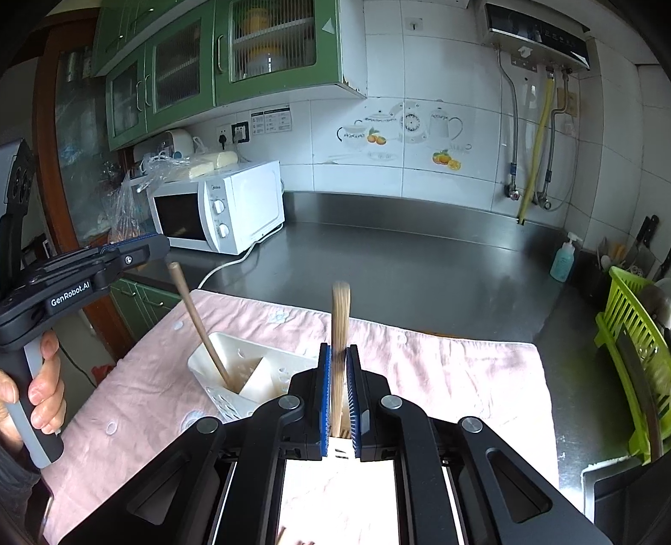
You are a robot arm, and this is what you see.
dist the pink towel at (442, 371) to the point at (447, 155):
70.0 cm
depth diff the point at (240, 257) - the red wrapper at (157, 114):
not visible
